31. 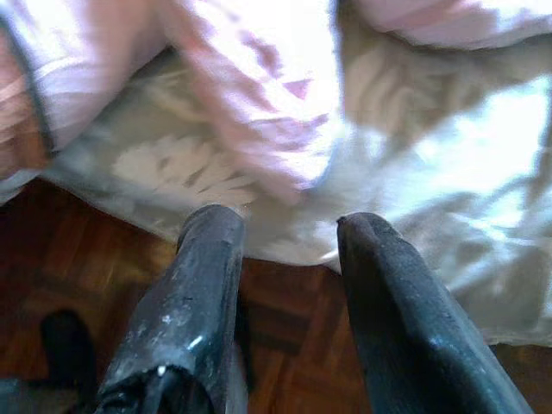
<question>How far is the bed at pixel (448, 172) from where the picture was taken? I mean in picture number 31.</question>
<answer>18 centimeters</answer>
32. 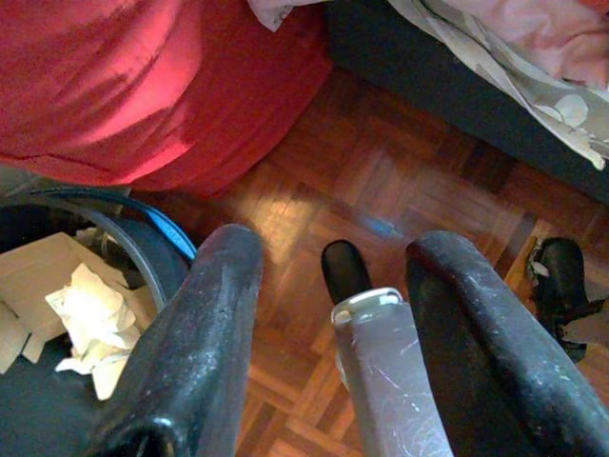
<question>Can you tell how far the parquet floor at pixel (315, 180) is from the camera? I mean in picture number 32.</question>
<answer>65 centimeters</answer>
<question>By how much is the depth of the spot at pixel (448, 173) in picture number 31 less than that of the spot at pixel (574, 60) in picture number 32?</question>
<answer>6 centimeters</answer>
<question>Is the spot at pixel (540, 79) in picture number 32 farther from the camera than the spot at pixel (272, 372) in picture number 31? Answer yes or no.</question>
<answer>no</answer>
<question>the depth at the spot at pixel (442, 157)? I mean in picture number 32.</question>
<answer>63 centimeters</answer>
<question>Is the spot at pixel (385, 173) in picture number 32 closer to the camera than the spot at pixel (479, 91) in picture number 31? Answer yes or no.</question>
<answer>no</answer>
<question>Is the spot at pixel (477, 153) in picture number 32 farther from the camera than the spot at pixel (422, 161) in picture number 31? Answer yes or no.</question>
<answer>yes</answer>
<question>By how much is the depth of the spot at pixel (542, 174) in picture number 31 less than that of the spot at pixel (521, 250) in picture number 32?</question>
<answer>45 centimeters</answer>
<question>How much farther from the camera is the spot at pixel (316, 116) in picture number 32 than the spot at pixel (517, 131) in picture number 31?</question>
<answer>47 centimeters</answer>
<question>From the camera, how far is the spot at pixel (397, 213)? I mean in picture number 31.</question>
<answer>19 centimeters</answer>
